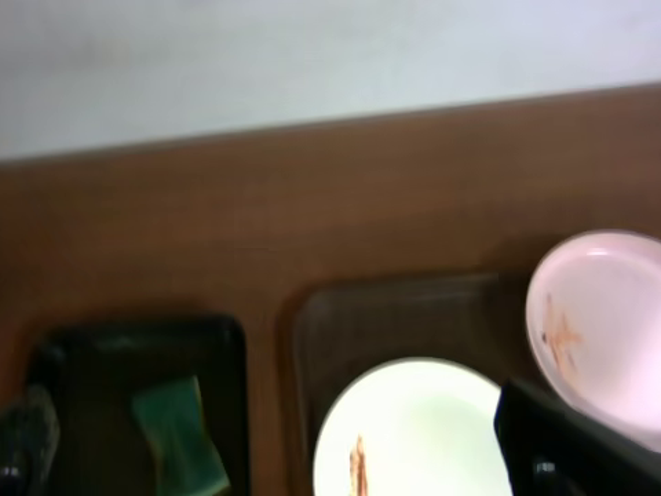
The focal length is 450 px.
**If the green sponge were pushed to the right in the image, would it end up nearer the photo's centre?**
yes

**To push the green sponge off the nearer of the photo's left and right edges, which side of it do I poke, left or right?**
right

